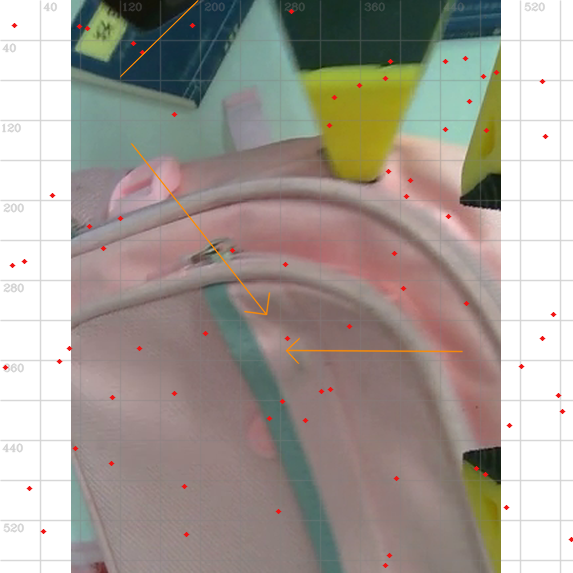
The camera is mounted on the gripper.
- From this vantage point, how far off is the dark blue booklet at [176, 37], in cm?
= 42.5
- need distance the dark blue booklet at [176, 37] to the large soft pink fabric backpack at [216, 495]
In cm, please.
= 35.7
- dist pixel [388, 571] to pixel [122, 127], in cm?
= 36.4
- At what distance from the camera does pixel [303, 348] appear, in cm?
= 18.2
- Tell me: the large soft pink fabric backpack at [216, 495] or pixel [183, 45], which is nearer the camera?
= large soft pink fabric backpack at [216, 495]
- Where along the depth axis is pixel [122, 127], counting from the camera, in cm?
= 41.5
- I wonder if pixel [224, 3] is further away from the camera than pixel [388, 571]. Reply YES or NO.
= YES
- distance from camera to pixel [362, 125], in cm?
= 16.6
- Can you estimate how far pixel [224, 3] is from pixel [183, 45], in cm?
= 4.9
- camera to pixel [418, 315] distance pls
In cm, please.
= 16.8
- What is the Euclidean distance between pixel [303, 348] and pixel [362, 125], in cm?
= 7.5
